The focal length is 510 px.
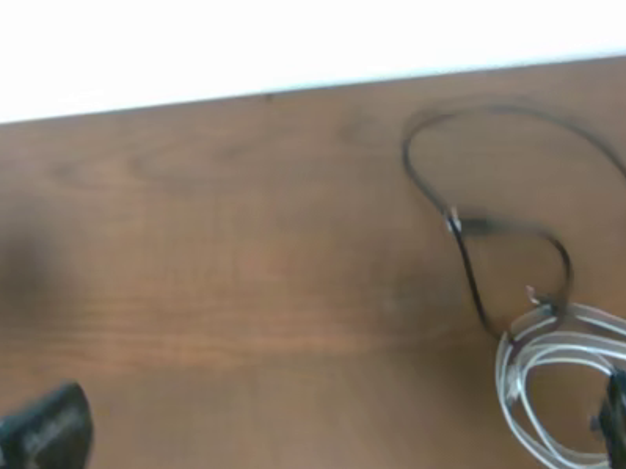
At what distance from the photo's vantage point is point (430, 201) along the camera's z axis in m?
0.50

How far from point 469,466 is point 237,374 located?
193 millimetres

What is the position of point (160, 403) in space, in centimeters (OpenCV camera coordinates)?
(-12.3, 13.8, 41.5)

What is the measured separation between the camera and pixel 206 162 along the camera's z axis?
1.860 feet

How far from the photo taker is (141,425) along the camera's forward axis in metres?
0.41

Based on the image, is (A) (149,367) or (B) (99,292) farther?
(B) (99,292)

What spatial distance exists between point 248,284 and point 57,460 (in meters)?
0.38

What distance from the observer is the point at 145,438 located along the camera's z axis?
40.0 centimetres

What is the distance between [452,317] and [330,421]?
5.27 inches

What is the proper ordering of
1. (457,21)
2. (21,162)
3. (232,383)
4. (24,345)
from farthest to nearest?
(21,162), (457,21), (24,345), (232,383)

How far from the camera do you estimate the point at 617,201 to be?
1.565 ft

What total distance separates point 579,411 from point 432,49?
16.27 inches

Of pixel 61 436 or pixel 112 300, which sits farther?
pixel 112 300

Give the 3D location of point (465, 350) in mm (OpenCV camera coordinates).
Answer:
(125, 95, 410)

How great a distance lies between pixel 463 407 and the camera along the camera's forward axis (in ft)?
1.26

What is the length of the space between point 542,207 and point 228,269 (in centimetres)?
30.6

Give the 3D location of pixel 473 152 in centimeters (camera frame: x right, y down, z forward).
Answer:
(16.9, -8.6, 53.3)

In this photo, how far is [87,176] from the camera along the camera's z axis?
0.58m

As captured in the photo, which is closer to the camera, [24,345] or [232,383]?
[232,383]

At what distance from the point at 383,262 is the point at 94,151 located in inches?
14.34

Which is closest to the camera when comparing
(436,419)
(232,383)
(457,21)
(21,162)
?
(436,419)

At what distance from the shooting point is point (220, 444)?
39.0 cm

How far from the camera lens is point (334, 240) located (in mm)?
487
